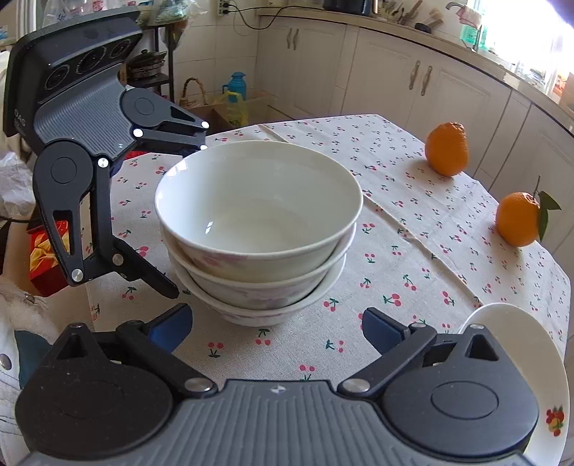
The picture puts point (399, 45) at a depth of 80.8 centimeters.
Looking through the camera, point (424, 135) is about 93.6 centimeters away.
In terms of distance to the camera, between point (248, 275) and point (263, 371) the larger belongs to point (263, 371).
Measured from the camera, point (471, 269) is 24.5 centimeters away.
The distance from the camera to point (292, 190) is 17.6 centimeters.
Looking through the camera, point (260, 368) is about 15.9 centimeters away.
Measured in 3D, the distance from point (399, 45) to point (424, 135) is 41.8 centimeters.
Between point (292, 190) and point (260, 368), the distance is 11.8 centimeters.
